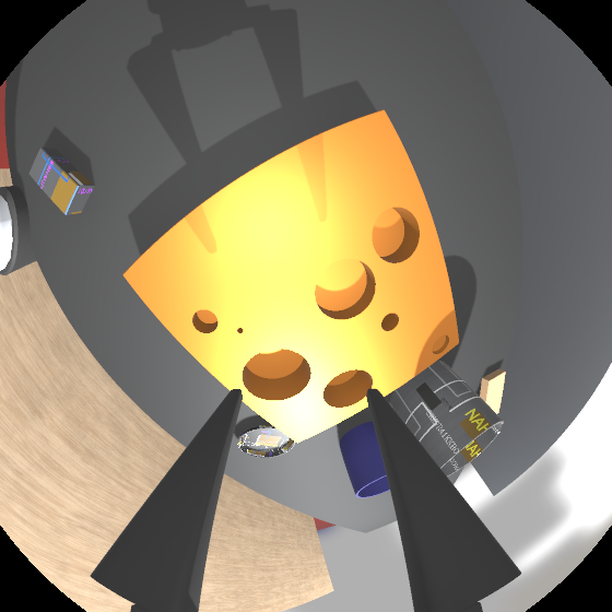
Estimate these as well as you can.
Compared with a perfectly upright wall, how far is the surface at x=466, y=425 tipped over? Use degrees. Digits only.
0
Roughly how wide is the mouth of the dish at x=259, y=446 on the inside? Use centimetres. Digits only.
6.6
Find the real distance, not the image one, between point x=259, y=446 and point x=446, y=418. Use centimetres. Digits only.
21.7
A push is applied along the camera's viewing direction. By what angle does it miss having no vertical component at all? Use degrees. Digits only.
63
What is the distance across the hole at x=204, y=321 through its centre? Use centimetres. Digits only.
1.7
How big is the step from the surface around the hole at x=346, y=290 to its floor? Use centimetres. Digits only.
1.4
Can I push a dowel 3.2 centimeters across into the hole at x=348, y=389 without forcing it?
Yes.
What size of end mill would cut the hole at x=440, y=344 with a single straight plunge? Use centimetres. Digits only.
2.2
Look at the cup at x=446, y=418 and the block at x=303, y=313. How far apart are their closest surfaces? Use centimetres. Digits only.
3.3
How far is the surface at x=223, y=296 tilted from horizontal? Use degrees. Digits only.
0
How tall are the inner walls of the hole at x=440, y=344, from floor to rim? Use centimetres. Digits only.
0.5
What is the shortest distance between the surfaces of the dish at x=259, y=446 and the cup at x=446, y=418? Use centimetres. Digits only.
12.4
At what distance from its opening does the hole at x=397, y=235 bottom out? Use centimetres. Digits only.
1.9
